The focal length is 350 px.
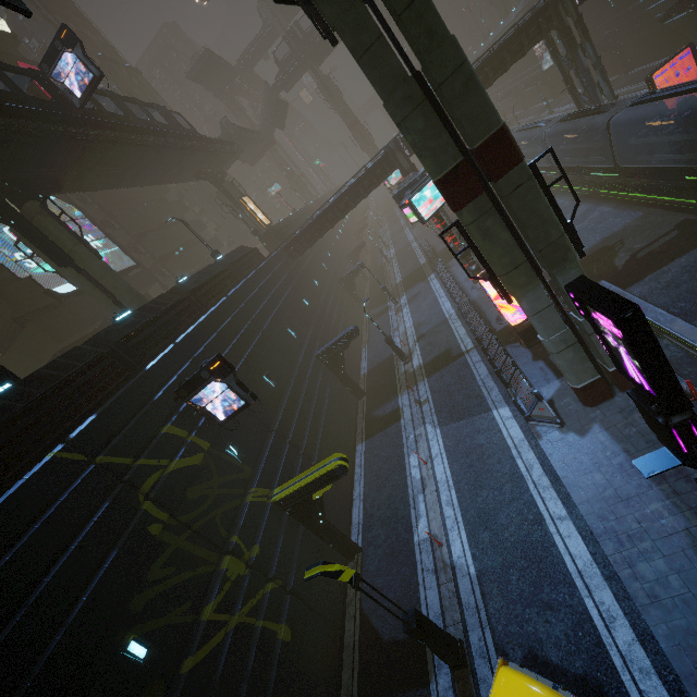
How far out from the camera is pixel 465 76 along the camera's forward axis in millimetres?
8773

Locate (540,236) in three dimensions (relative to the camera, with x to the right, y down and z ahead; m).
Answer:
(5.75, -3.34, 10.42)

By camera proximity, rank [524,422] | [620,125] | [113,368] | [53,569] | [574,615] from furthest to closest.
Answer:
1. [620,125]
2. [524,422]
3. [113,368]
4. [574,615]
5. [53,569]

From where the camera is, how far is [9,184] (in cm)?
1738

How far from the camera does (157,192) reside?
41969mm

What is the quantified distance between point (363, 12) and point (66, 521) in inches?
565

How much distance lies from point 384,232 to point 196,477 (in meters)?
69.7

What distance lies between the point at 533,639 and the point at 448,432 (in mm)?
8779

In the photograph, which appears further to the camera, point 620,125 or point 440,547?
point 620,125

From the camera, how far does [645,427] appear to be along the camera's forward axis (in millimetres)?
11398

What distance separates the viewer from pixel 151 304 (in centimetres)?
1656

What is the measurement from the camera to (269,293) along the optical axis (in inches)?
995

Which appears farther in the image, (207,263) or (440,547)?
(207,263)

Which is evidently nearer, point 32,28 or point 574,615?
point 574,615

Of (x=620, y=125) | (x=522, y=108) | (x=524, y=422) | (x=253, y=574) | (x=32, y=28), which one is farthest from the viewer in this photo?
(x=522, y=108)

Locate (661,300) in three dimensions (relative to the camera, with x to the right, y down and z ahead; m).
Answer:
(14.30, -2.21, 15.92)

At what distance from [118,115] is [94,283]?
13.6 meters

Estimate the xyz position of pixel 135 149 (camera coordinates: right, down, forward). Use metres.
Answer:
(-14.94, -13.95, 24.45)

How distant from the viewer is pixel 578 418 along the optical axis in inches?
520

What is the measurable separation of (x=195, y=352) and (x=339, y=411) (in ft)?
35.0

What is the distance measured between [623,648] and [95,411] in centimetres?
1568

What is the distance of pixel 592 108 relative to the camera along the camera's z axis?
21.7 metres

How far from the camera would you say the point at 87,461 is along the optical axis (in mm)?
9812
